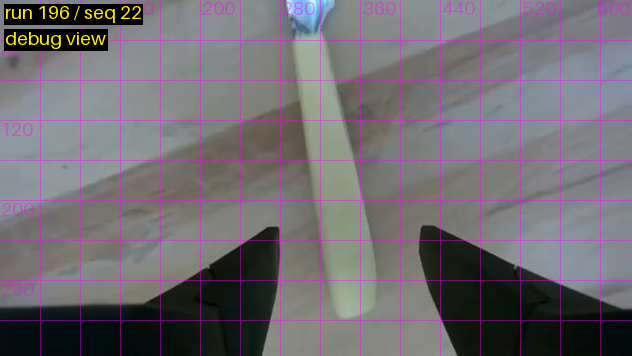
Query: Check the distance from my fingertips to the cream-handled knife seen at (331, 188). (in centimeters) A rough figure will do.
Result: Estimated at 2 cm.
